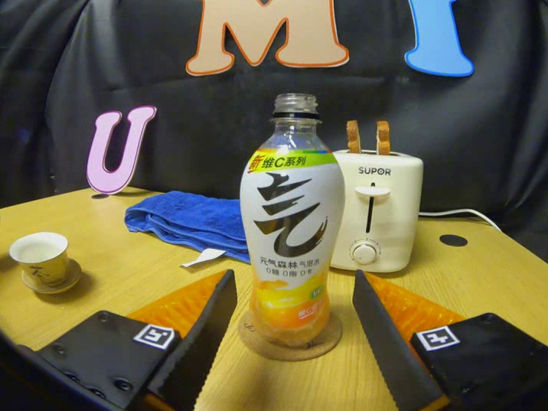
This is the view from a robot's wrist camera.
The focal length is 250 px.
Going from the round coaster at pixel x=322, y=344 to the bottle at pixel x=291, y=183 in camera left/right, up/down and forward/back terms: 23 mm left, 158 mm up and 37 mm back.
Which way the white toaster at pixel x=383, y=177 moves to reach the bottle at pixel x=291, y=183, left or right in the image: left.
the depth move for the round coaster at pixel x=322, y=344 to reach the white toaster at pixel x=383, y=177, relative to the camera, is farther
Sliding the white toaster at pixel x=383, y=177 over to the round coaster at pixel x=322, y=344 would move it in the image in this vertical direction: down.
